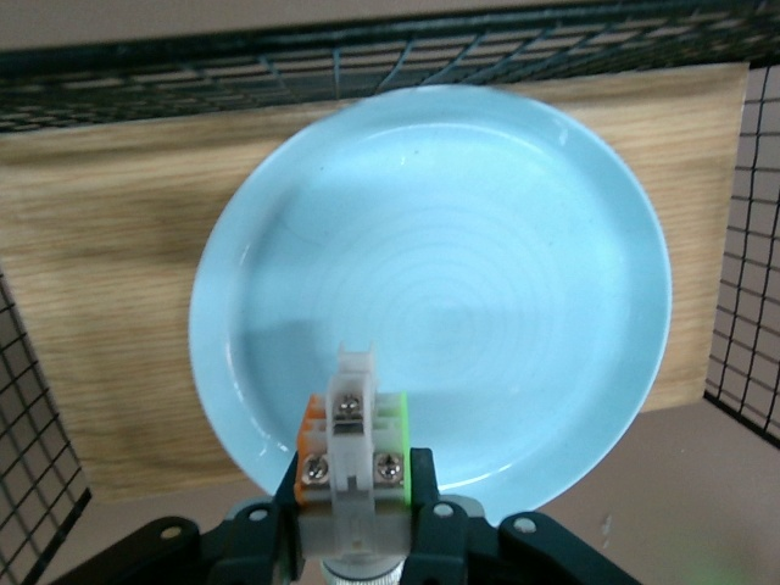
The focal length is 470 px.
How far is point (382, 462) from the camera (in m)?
0.119
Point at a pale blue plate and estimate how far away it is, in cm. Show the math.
Location: (458, 228)
Opposite edges: (200, 265), (667, 329)
Size in pixels = √((667 - 200)² + (329 - 265)²) = 471 px
True size ≈ 18.6 cm
Depth = focal length · true size / size in pixels = 470 · 18.6 / 471 = 18.6 cm
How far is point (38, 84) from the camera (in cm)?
8.8
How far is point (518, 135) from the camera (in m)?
0.174
